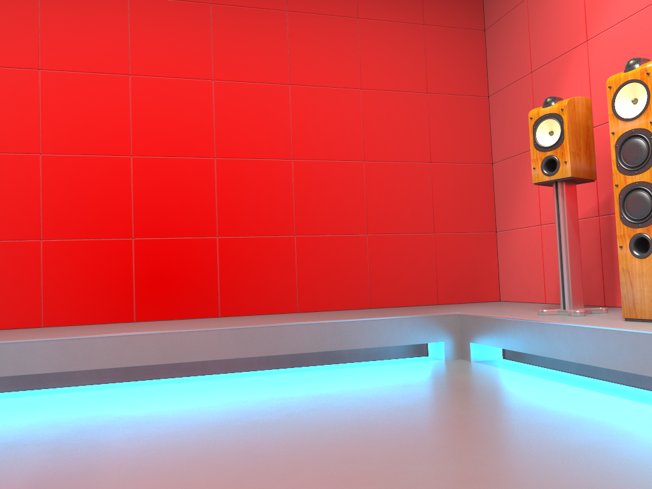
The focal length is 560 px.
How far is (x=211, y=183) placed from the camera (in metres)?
3.54

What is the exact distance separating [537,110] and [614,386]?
134 cm

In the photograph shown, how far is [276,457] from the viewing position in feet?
4.93

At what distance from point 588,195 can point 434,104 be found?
130cm

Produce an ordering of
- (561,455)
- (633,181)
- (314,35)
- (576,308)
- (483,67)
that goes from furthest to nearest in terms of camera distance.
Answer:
(483,67) > (314,35) > (576,308) > (633,181) > (561,455)

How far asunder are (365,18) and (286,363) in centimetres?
244

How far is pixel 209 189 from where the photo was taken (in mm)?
3536

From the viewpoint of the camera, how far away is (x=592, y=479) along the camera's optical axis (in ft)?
4.12

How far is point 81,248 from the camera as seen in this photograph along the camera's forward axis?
3304 millimetres

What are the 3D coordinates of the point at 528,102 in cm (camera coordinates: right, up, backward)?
(133, 93, -372)

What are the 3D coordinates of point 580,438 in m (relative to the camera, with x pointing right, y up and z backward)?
(0.70, -0.54, -1.56)

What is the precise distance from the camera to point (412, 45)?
13.1ft

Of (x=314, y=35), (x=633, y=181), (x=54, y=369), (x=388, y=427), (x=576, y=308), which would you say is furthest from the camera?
(x=314, y=35)

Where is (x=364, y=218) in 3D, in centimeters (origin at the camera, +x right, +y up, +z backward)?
(26, 18, -382)

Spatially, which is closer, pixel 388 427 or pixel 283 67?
pixel 388 427

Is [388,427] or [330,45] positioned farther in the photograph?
[330,45]

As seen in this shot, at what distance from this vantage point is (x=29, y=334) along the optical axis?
277 centimetres

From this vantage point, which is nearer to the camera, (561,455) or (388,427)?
(561,455)

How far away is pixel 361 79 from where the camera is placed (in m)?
3.88

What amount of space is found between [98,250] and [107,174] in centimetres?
46

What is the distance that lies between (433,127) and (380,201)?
26.9 inches

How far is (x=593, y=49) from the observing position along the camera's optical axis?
3152mm

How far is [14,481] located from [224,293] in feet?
7.04
